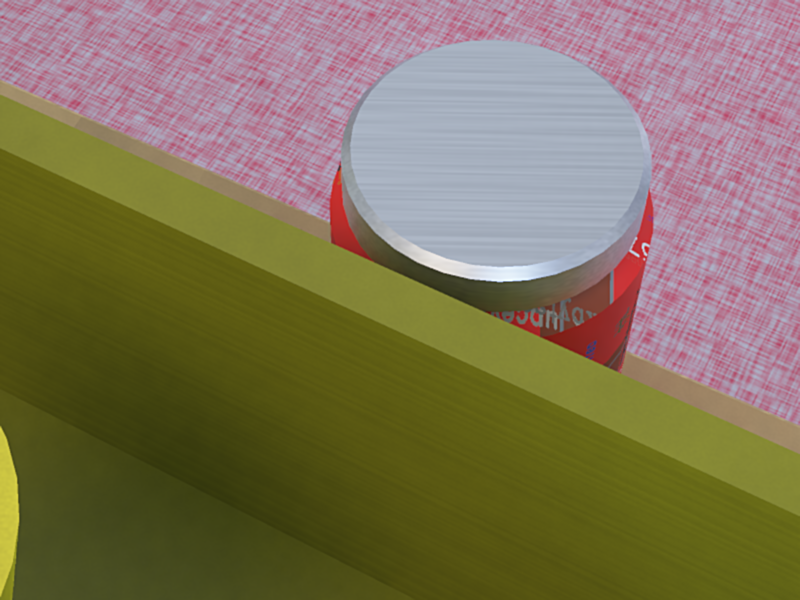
In this photo, of the point at <704, 445> and the point at <322, 175>, the more distant one is the point at <322, 175>.
The distance between the camera and the point at <304, 134> comes out to 160cm.
The point at <704, 445> and the point at <230, 206> are 11cm apart.
The point at <314, 228> is at a depth of 48cm.
The Euclidean distance from the point at <99, 130> to the point at <304, 134> measures 111cm.
